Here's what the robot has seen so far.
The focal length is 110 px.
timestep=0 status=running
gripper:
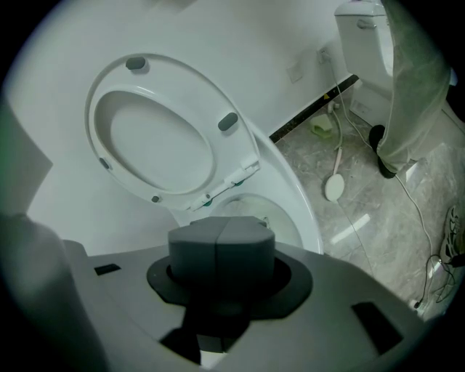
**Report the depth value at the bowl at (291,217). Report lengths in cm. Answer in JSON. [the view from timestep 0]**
{"answer_cm": 22.3}

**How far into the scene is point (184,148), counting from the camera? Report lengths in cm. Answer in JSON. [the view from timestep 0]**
{"answer_cm": 24.9}

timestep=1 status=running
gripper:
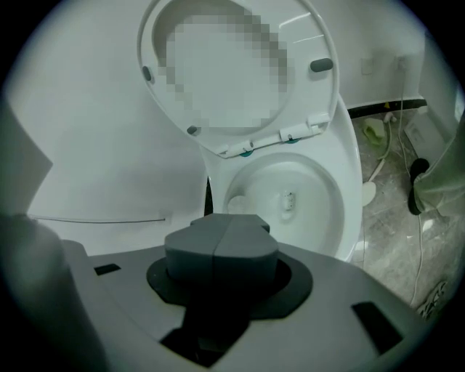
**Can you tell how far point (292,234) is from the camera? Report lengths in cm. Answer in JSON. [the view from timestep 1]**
{"answer_cm": 34.0}

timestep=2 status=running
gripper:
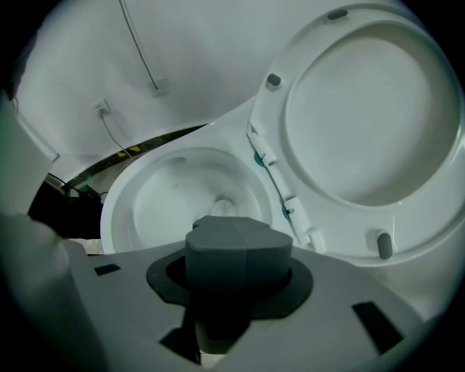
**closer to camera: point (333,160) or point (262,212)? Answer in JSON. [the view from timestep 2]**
{"answer": "point (333,160)"}

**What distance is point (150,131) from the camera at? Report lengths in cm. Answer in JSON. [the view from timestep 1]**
{"answer_cm": 57.5}

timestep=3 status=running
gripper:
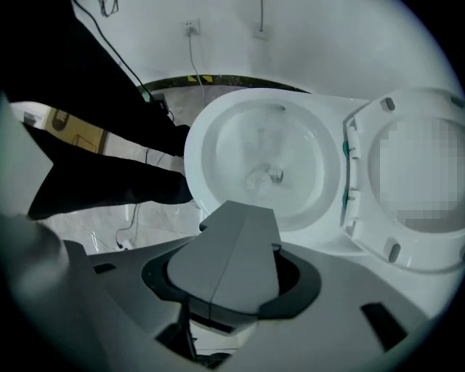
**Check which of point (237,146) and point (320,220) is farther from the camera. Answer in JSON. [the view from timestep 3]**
{"answer": "point (237,146)"}

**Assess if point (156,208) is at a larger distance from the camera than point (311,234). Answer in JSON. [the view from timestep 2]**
{"answer": true}

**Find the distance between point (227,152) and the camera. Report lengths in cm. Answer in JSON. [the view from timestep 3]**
{"answer_cm": 30.2}

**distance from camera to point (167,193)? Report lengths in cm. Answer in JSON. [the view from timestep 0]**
{"answer_cm": 31.5}

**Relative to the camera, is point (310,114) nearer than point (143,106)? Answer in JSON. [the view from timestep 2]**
{"answer": true}

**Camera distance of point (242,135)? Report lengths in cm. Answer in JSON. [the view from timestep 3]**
{"answer_cm": 30.6}

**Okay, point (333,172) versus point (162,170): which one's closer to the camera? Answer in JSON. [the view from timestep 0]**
{"answer": "point (162,170)"}

